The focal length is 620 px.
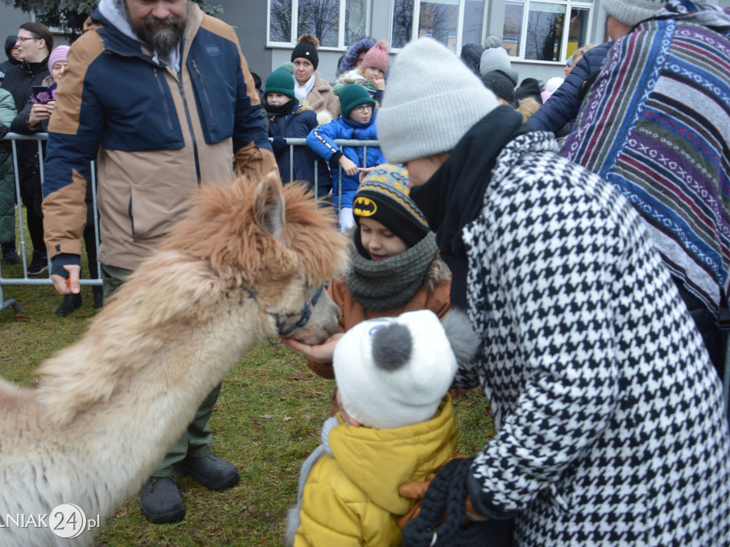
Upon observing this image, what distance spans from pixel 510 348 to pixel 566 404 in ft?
0.77

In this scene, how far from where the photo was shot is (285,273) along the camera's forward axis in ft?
7.17

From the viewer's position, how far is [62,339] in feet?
19.5

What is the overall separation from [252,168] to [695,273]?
8.58ft

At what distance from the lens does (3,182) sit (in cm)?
673

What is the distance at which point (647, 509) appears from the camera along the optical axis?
1527mm

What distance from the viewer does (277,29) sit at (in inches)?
672

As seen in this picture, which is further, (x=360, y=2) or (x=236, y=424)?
(x=360, y=2)

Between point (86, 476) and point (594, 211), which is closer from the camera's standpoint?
point (594, 211)

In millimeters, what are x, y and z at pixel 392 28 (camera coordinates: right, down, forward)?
(791, -7070, 17771)

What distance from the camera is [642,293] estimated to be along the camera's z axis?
4.79ft

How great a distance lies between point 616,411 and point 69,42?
1350 centimetres

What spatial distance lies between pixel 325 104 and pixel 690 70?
759cm

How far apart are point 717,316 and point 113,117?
285 cm

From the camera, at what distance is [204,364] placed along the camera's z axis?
2.08 m

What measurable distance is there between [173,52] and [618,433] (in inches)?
109

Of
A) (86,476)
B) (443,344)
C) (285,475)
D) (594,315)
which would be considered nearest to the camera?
(594,315)

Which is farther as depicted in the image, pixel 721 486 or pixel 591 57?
pixel 591 57

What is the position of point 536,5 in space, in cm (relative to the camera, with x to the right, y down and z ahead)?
(528, -826, 1888)

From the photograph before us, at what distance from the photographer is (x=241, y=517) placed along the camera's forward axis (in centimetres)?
347

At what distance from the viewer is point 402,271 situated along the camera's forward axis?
104 inches

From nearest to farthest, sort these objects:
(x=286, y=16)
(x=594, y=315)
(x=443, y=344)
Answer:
(x=594, y=315) < (x=443, y=344) < (x=286, y=16)

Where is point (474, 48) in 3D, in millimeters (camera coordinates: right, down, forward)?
(1847, -3795, 10369)
